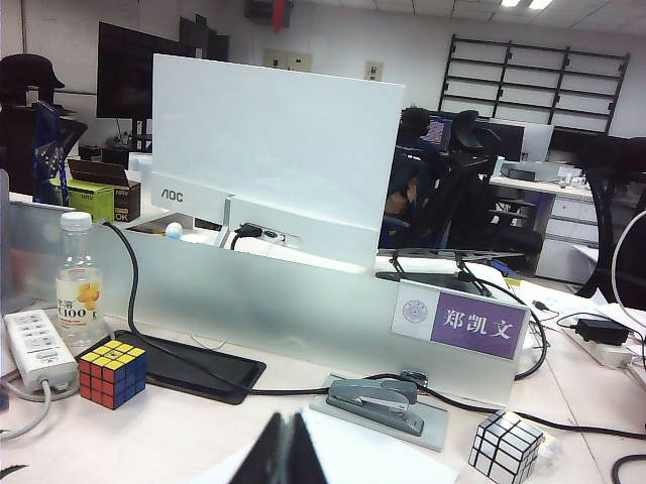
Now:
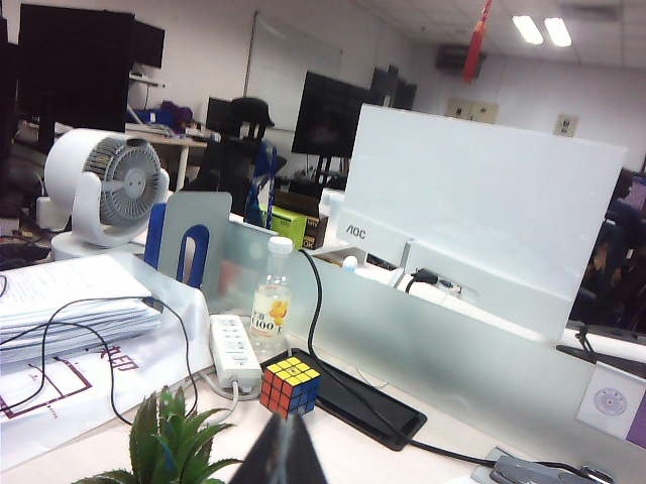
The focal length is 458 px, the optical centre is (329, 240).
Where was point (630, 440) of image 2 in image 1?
[433, 339]
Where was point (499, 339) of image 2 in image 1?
[320, 277]
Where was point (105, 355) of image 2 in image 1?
out of view
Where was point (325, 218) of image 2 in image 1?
[137, 185]
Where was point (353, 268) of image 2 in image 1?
[179, 235]
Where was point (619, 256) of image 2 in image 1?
[426, 187]
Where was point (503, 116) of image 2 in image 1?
[317, 66]
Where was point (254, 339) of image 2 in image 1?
[66, 331]
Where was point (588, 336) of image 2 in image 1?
[399, 259]
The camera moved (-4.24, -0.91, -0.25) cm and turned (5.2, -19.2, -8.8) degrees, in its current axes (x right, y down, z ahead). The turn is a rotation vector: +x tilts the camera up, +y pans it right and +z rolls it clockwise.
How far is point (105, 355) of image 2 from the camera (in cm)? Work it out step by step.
In image 1: out of view, so can't triangulate
Depth by eye ≈ 64.0 cm
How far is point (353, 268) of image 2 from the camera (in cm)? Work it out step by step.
In image 1: (179, 235)
Lens distortion: small
Without the rotation = (179, 235) rotated by (-5.2, 19.2, 8.8) degrees = (336, 266)
Disparity in x = 336 - 353 = -17 px
Pixels from centre = 336 - 329 = 7 px
Depth = (focal length · move right - pixels from centre · move ahead) / disparity = (458 · (-4.24) - 7 · (-0.25)) / (-17) = (-1941.92 - (-1.75)) / (-17) = -1940.17 / (-17) = 114.1 cm
